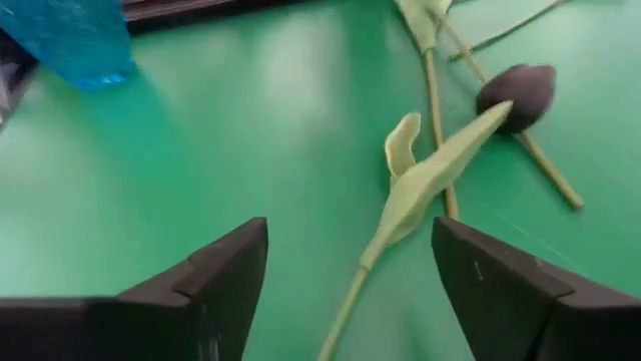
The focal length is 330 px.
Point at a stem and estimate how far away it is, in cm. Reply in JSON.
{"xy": [433, 80], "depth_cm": 23.1}
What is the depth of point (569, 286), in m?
0.063
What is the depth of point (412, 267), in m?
0.140
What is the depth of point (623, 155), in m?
0.173
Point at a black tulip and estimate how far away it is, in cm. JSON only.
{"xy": [522, 85], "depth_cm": 16.8}
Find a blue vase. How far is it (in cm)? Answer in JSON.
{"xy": [72, 33], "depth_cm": 23.0}
